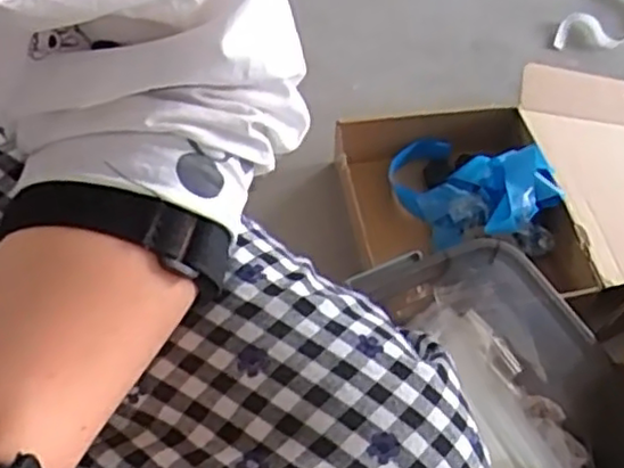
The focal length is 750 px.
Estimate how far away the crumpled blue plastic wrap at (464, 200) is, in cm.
103.1
